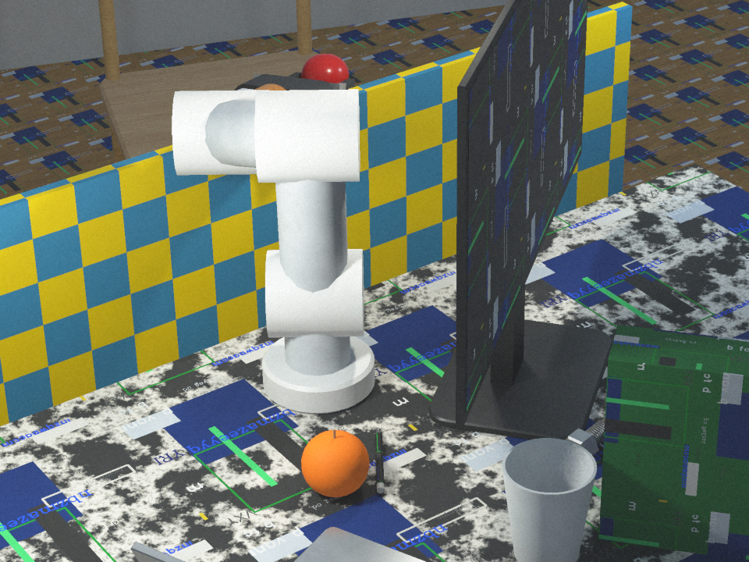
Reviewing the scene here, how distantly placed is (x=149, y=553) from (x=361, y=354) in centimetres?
57.8

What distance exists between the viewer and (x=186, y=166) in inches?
86.40

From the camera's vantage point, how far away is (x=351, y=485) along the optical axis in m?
2.011

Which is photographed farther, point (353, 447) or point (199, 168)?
point (199, 168)

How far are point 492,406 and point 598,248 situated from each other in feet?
1.245

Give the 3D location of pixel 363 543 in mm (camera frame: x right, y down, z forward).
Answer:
(-10, 257, 1954)

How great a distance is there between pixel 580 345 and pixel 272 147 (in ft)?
1.558

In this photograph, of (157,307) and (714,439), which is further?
(157,307)

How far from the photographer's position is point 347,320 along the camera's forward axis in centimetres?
211.6

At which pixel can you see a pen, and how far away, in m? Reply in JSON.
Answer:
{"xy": [379, 462], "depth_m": 2.074}

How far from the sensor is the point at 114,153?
390.2 cm

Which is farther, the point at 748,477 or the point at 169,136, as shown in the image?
the point at 169,136

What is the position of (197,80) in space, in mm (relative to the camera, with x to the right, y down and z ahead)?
(-338, -383, 3809)

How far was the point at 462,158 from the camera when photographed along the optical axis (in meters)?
1.755

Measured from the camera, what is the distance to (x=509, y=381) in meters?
2.185

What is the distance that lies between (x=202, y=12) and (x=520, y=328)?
298.0 cm

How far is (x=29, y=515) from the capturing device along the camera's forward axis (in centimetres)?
202.0

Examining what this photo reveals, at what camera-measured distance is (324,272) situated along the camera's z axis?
209.3 centimetres
